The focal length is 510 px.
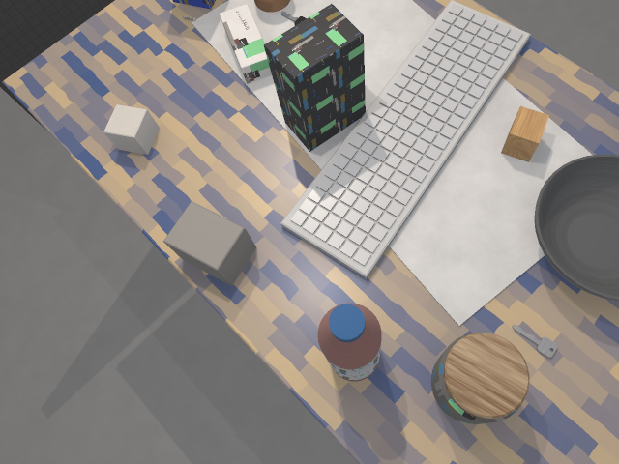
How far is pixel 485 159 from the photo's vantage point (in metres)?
0.657

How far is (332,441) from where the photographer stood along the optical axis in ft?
4.156

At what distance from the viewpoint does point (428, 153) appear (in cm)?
65.4

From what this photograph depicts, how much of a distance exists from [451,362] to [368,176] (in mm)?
270

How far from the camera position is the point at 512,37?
0.708 meters

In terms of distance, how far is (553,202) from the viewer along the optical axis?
60.3 cm

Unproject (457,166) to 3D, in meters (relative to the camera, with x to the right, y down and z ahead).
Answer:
(0.195, -0.086, 0.657)

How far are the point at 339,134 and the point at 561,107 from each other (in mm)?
305

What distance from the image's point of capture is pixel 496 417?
1.493 feet

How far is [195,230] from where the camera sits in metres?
0.593

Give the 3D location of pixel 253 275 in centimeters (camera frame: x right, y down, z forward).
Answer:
(-6.9, 5.4, 63.7)

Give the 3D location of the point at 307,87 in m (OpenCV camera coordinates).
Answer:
(-0.003, -0.164, 0.576)

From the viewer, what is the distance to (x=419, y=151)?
2.154 ft

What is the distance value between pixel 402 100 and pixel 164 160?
0.340m

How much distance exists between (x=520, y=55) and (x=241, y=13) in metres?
0.412

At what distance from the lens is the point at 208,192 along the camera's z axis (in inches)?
27.10
